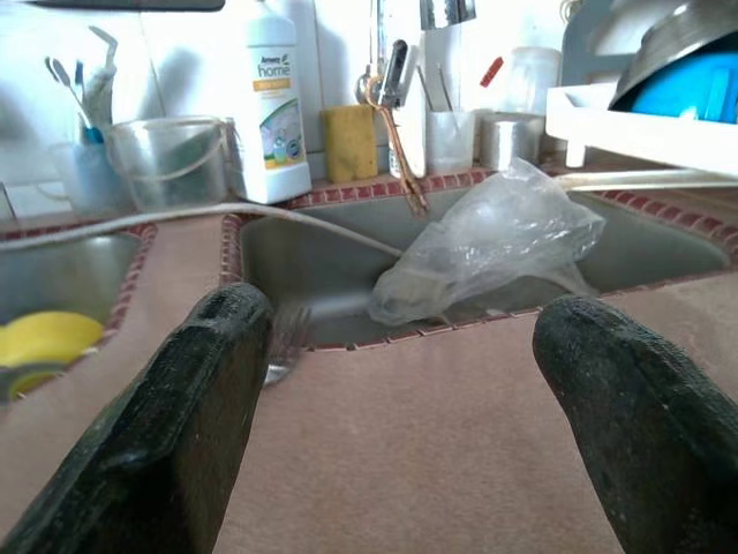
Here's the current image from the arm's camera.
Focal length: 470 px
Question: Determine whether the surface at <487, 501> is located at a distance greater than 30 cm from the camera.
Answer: No

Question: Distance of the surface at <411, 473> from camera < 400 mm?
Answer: Yes

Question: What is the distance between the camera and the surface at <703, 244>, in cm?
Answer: 40.4

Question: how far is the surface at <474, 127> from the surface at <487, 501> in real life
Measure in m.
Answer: 0.534

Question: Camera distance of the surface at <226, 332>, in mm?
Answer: 79

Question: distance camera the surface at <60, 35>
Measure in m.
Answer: 0.494

